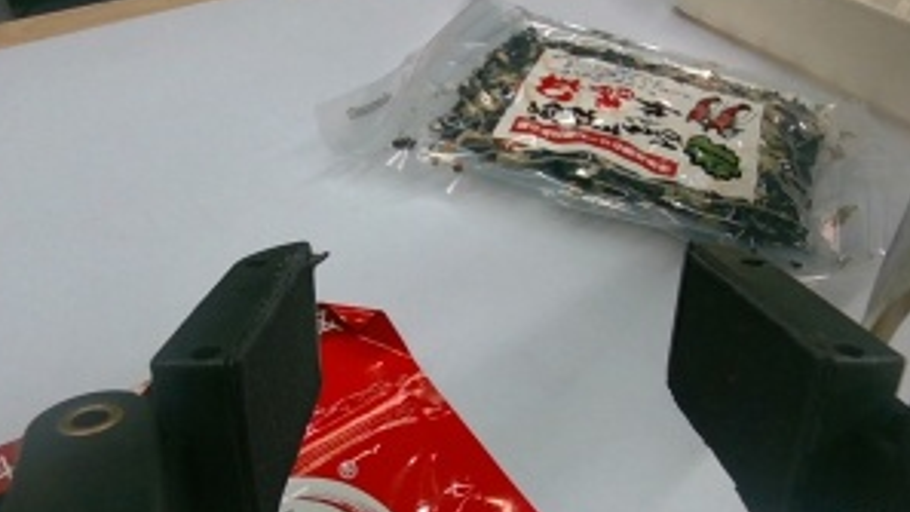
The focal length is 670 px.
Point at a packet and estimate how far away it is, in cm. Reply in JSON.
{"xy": [549, 105], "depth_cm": 32.5}
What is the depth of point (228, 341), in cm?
7.8
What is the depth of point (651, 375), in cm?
23.7
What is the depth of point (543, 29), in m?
0.388
